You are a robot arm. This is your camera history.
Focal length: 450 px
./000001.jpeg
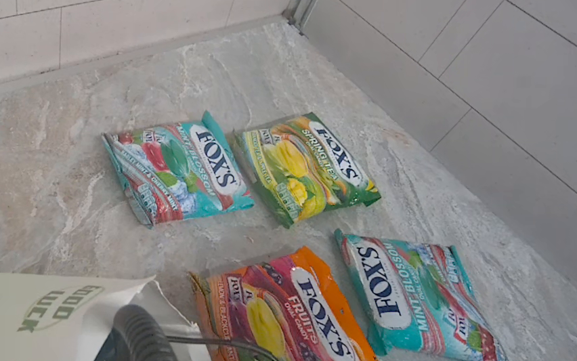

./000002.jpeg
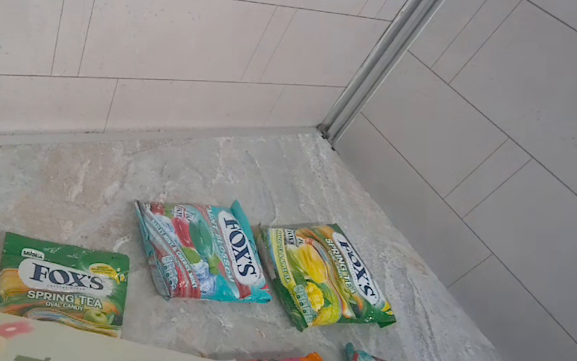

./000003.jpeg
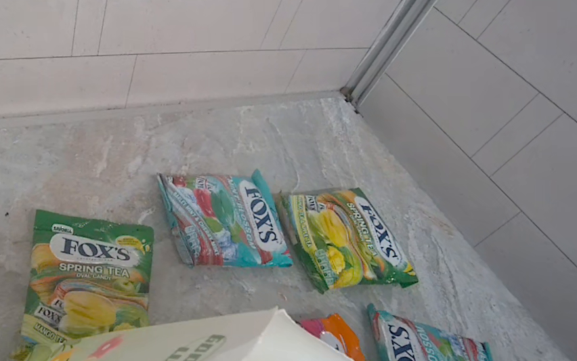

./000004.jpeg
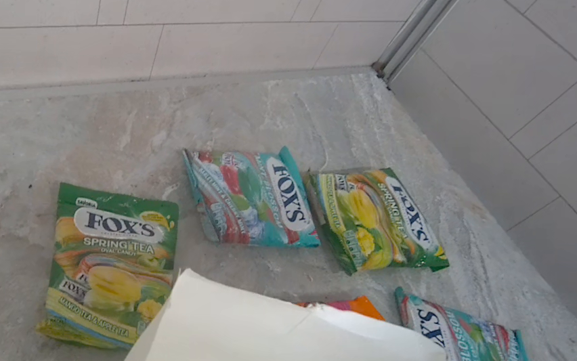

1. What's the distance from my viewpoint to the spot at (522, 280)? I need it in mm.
about 725 millimeters
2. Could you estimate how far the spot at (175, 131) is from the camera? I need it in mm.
about 595 millimeters
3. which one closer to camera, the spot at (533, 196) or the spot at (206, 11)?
the spot at (206, 11)
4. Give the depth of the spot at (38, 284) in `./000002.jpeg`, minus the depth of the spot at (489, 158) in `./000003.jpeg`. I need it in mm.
-439 millimeters
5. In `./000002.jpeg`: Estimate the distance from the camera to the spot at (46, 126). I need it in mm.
about 569 millimeters
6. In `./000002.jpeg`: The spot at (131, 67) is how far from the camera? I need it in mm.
about 593 millimeters
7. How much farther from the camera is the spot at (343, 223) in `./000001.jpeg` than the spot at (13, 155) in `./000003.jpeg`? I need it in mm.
113 millimeters
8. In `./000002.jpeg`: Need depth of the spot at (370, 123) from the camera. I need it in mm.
about 920 millimeters
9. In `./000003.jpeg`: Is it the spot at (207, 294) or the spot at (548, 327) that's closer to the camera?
the spot at (207, 294)
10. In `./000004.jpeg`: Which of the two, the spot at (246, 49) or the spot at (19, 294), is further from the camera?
the spot at (246, 49)
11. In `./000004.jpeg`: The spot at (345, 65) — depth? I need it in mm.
about 909 millimeters
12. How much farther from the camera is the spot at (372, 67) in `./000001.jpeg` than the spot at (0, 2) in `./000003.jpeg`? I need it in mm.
410 millimeters
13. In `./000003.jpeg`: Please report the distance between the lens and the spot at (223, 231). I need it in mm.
about 532 millimeters
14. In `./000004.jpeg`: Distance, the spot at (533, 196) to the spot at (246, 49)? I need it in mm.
about 458 millimeters
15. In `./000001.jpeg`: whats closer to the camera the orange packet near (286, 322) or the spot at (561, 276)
the orange packet near (286, 322)
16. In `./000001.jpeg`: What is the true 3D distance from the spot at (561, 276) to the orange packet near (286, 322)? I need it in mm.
about 403 millimeters
